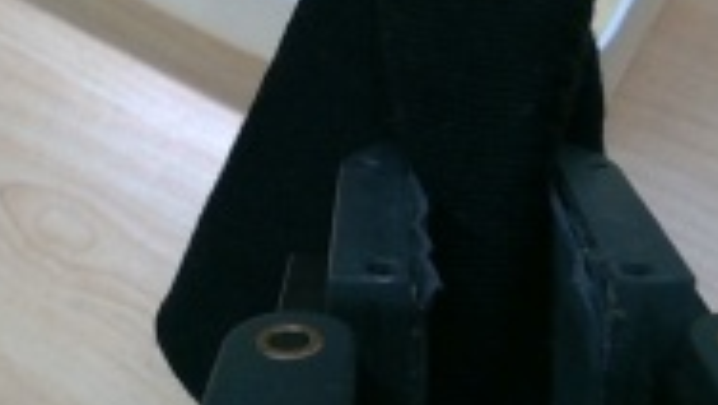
Input: Where along the depth axis is the folded black cloth @ (x=452, y=78), counting from the camera (centimetres)?
Output: 9.5
Input: How far away does the spot at (x=253, y=395) sit from the point where this was shot (centimetres)?
Output: 6.5
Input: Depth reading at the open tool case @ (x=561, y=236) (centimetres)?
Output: No open tool case visible.
